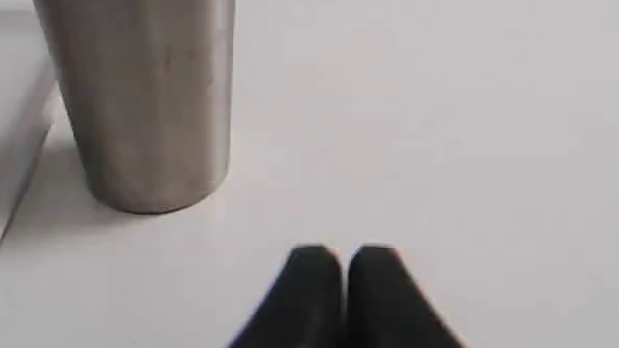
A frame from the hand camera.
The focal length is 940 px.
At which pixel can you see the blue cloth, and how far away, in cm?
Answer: The camera can't see the blue cloth from here.
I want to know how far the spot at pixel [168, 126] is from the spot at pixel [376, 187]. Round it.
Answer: 10 centimeters.
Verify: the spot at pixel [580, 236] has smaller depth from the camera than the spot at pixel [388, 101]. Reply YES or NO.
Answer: YES.
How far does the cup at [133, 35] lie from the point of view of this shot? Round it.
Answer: 33 centimeters.
